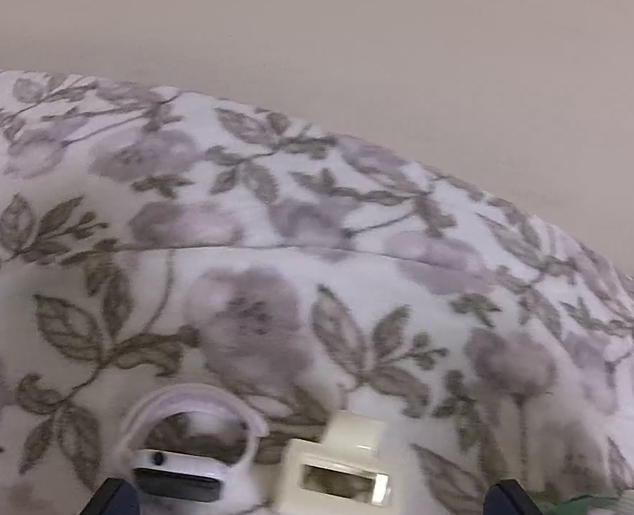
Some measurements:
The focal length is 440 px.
Input: Which one is closer up, the point at (205, 396) or the point at (592, 65)?
Output: point at (205, 396)
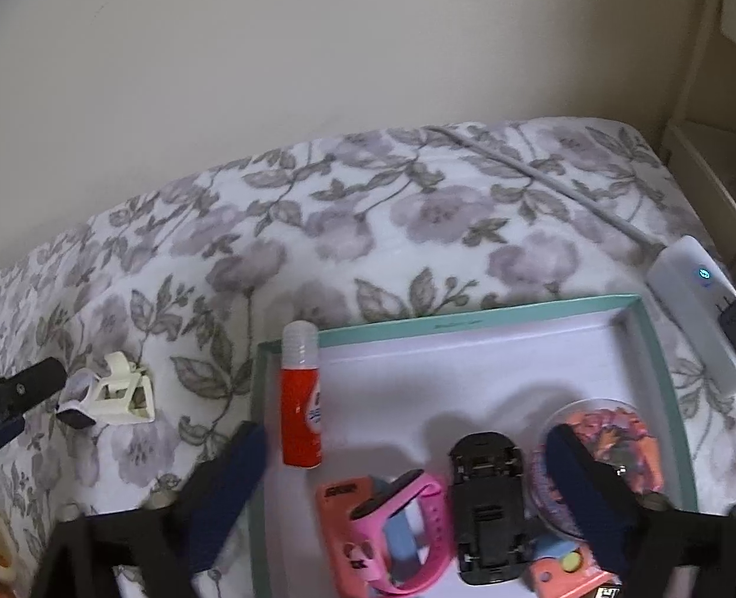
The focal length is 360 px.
Input: Which one is closer up, the point at (331, 19) or the point at (134, 213)?
Output: point at (331, 19)
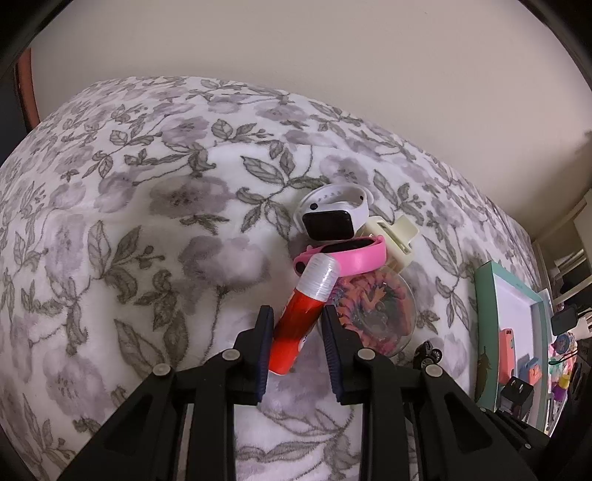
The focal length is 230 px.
Input: Which one is closer up, the point at (151, 283) or the point at (291, 346)?
Output: point at (291, 346)
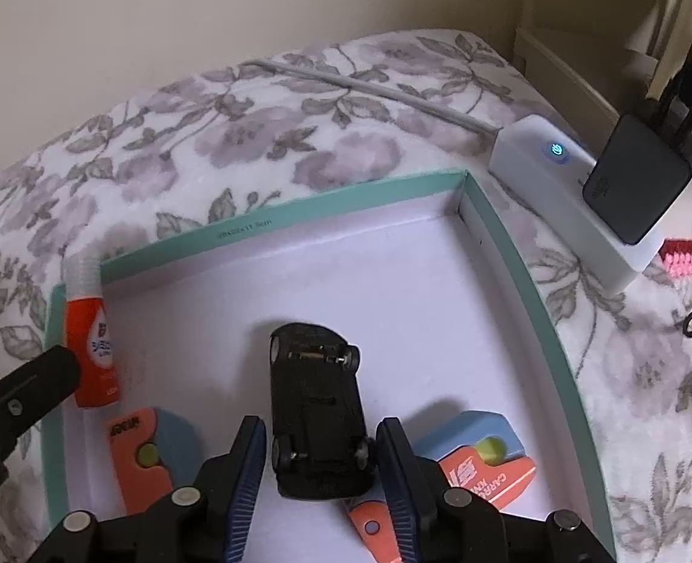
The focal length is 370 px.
Input: Which one is closer up, the point at (352, 318) or the point at (259, 17)?
Output: point at (352, 318)
